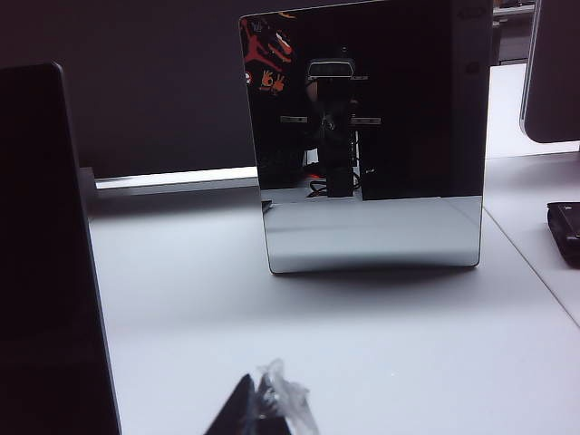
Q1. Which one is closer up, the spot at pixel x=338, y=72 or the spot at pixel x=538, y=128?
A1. The spot at pixel x=338, y=72.

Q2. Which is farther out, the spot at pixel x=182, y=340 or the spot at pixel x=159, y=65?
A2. The spot at pixel x=159, y=65.

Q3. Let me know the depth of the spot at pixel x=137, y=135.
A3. 61.9 cm.

